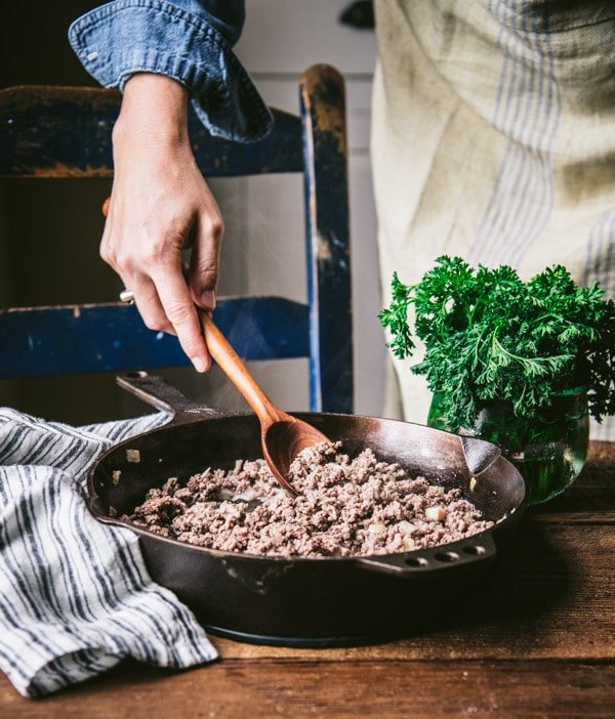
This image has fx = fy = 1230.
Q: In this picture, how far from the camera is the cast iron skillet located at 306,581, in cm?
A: 65.7
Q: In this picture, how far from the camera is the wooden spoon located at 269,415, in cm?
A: 88.7
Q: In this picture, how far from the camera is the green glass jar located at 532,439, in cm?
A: 84.9
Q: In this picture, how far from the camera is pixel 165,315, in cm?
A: 93.3
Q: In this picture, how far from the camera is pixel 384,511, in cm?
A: 79.2
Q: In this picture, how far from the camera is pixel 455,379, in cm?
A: 82.8
